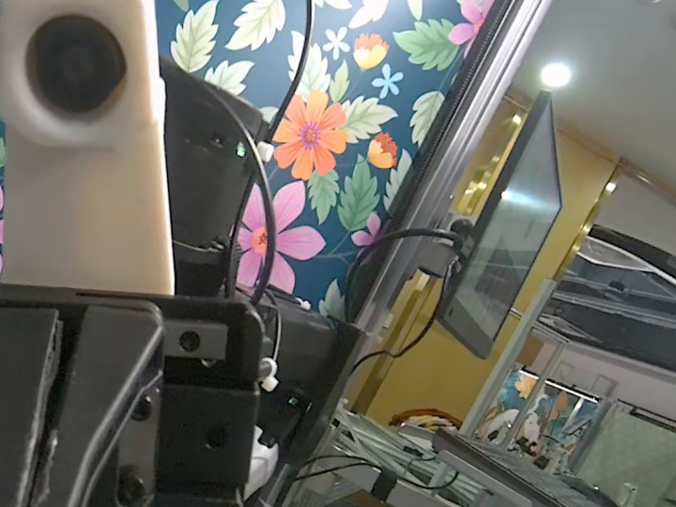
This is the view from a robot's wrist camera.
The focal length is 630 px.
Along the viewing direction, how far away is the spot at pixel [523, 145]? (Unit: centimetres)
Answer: 68.6 cm
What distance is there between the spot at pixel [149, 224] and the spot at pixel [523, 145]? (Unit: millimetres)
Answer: 560 mm
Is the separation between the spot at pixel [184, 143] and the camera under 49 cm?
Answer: yes
